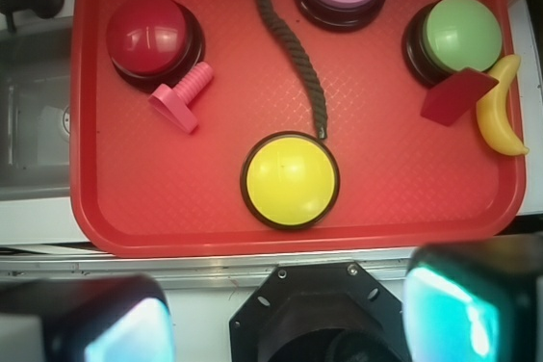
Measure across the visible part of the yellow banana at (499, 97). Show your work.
Actual span ≈ 8.2 cm
Edge pixels: (496, 62), (504, 154)
Span in pixels = √((504 − 496)² + (154 − 62)²) = 92 px
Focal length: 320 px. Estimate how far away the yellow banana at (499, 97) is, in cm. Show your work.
Depth = focal length × actual span ÷ span in pixels = 320 × 8.2 ÷ 92 = 28.5 cm
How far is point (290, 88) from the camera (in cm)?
29.0
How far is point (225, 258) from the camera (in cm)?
28.2
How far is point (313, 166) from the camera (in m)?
0.254
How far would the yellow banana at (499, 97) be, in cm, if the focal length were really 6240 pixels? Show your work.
Depth = focal length × actual span ÷ span in pixels = 6240 × 8.2 ÷ 92 = 556.2 cm
